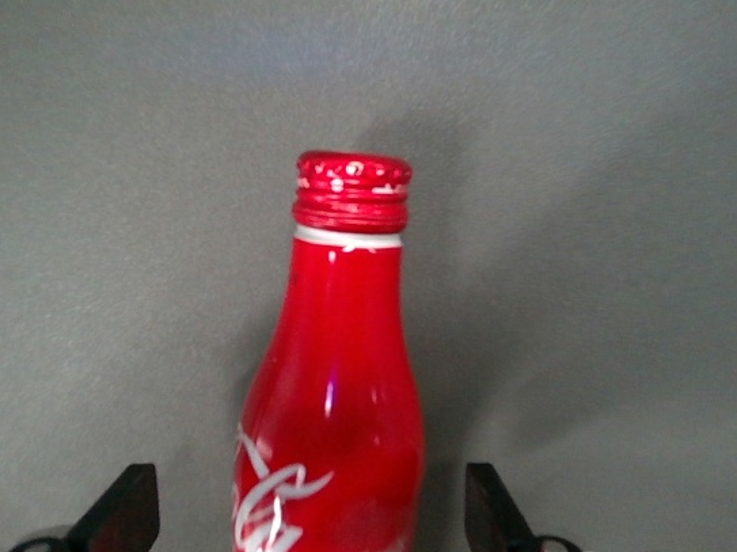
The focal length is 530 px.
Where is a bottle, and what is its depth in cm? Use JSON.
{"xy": [330, 427], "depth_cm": 11.7}
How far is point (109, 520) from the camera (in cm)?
11.2
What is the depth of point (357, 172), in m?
0.113
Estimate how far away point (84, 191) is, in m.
0.153
